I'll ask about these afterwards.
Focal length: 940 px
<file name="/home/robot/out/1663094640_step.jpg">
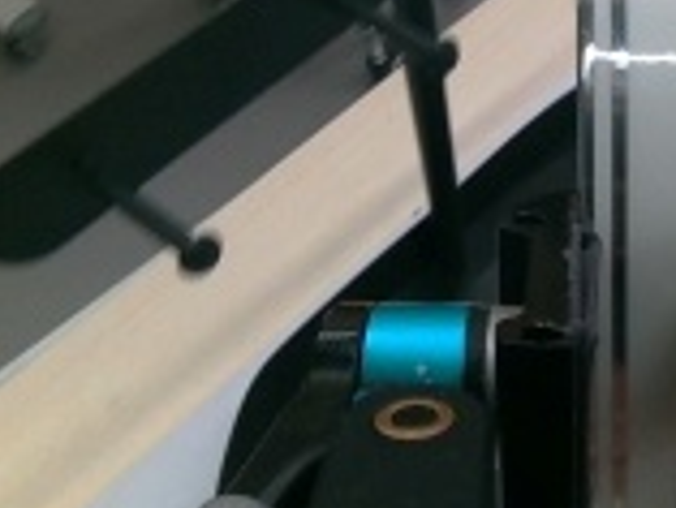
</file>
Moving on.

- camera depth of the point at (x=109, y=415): 16.2in
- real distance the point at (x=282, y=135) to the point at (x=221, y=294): 36.3in
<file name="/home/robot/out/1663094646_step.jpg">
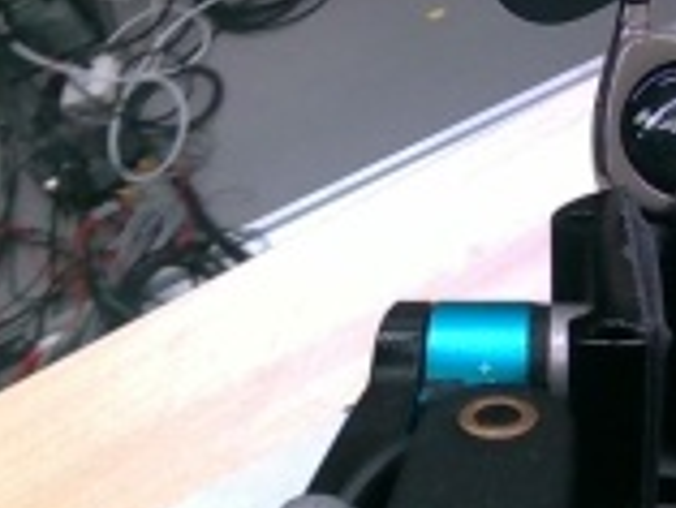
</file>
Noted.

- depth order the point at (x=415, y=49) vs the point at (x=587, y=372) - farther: The point at (x=415, y=49)
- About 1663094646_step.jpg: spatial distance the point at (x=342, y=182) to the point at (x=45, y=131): 16.4in
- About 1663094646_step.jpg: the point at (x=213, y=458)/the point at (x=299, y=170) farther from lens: The point at (x=299, y=170)
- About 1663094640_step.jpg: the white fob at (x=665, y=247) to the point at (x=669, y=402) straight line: 0.6in
